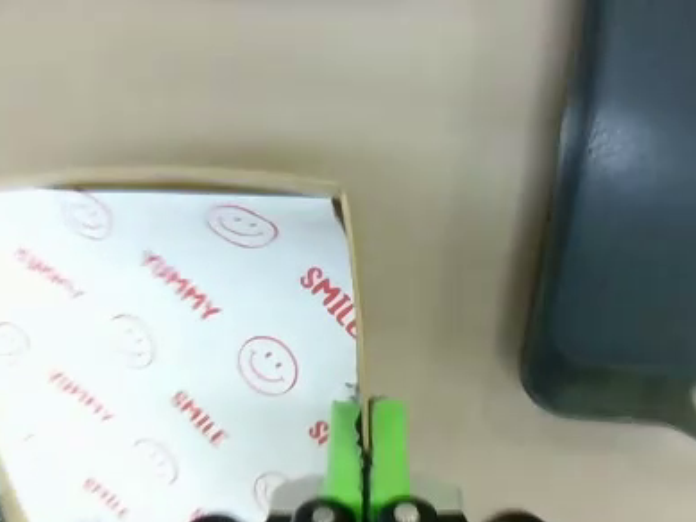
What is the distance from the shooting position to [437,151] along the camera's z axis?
0.948 ft

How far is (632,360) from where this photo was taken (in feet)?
1.000

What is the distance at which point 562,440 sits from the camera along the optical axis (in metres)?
0.324

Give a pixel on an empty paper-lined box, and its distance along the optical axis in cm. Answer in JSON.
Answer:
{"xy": [158, 340], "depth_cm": 16.0}

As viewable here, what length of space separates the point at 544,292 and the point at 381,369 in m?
0.091

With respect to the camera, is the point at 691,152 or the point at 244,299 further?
the point at 691,152

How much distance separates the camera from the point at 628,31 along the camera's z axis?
10.32 inches

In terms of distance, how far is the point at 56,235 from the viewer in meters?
0.156

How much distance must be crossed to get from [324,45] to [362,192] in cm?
6.9

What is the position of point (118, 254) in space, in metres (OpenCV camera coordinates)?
(-0.057, -0.002, 0.155)

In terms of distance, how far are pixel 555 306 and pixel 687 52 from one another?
137 millimetres

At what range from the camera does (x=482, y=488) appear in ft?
1.094

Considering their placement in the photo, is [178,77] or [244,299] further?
[178,77]

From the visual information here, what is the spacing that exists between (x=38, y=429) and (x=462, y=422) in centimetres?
21.4

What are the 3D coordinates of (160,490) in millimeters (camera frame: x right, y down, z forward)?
(-55, 67, 175)

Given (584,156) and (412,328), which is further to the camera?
(412,328)

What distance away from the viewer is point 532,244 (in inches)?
11.71

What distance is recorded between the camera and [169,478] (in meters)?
0.173
